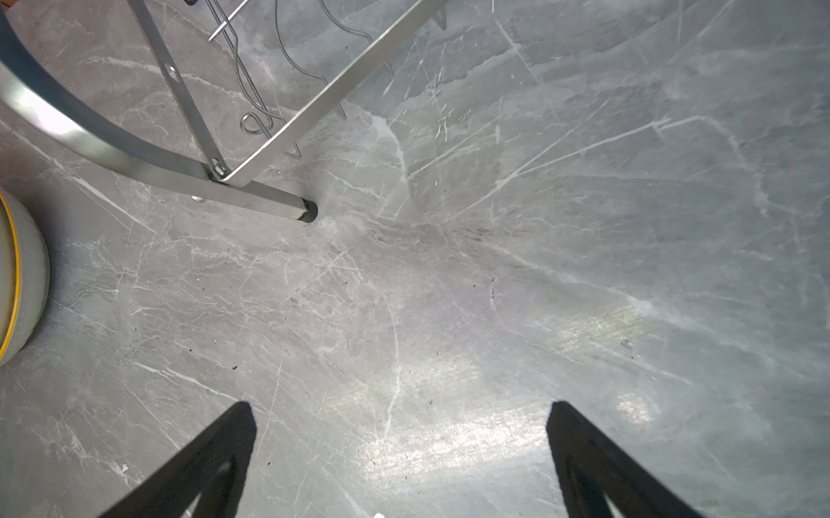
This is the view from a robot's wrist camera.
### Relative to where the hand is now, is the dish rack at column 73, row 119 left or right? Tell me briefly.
Confirmed: left.

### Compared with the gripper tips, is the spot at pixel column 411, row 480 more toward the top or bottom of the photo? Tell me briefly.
The spot at pixel column 411, row 480 is closer to the bottom edge than the gripper tips.

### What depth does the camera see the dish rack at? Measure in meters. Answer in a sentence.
The dish rack sits about 0.100m away.

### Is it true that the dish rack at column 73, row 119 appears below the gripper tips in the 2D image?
No.

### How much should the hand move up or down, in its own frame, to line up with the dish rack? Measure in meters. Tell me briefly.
Looks like 0.082m up.

